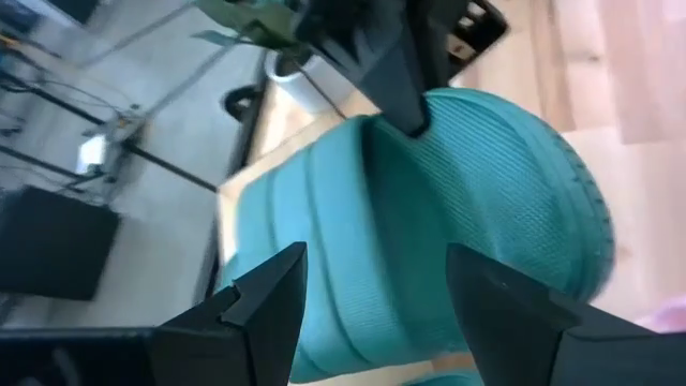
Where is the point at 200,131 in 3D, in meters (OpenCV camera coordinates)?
(-0.972, -0.435, 2.321)

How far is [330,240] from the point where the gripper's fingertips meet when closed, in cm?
2.1

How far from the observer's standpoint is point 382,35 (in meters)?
0.145

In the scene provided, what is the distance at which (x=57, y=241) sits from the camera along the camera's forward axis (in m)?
2.042

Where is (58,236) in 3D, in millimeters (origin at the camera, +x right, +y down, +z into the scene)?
(-1717, 240, 2051)

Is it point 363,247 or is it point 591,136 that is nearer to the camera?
point 363,247

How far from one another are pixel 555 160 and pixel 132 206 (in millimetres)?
2807

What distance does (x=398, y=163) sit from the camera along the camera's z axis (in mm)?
144

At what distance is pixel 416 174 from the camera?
0.140 m

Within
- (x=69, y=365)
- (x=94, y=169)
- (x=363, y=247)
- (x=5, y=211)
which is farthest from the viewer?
(x=94, y=169)

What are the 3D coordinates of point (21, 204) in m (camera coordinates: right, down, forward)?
(-1.829, 0.045, 1.940)

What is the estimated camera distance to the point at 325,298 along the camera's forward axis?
12.2 centimetres

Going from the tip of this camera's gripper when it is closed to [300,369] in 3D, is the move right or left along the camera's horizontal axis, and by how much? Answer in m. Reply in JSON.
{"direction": "left", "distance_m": 0.028}

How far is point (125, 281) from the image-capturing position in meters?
2.145

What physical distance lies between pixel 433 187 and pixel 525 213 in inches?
1.42

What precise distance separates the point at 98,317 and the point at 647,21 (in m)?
2.748

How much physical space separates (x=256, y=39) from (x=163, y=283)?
196.3cm

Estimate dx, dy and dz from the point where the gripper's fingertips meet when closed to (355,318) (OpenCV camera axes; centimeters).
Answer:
(-0.7, 2.2, 0.7)

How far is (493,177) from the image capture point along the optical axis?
11.9cm

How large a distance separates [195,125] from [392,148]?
2.517 metres

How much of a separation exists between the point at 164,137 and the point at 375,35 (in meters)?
2.779

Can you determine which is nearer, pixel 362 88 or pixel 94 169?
pixel 362 88

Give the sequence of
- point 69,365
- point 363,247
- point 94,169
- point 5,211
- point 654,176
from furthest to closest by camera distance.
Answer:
point 94,169 > point 5,211 > point 654,176 > point 363,247 > point 69,365

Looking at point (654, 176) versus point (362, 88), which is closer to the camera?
point (362, 88)

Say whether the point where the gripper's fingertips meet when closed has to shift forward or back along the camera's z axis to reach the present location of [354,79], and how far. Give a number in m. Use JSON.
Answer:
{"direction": "forward", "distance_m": 0.046}

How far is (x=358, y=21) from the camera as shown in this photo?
0.157 m

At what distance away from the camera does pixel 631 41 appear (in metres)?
0.309
